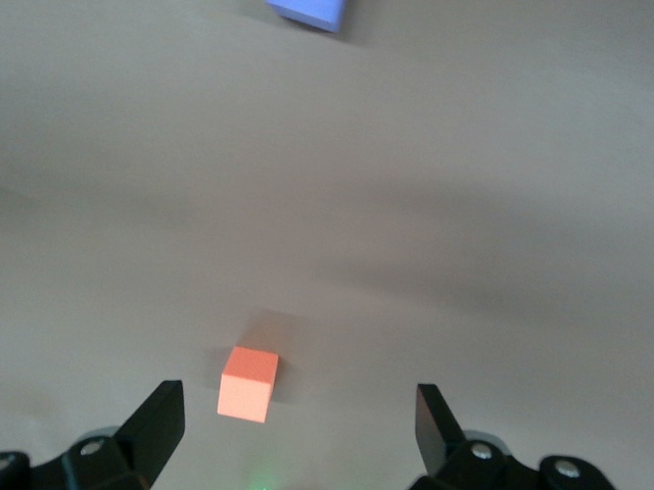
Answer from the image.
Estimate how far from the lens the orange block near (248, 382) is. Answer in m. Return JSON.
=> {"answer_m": 0.475}
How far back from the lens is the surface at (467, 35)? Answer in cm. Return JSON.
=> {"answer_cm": 38.0}
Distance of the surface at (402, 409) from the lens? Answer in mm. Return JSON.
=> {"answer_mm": 554}
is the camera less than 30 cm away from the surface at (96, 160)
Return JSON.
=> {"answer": false}
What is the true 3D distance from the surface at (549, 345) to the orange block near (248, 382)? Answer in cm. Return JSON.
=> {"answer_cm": 38.3}
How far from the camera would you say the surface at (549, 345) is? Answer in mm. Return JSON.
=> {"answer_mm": 505}
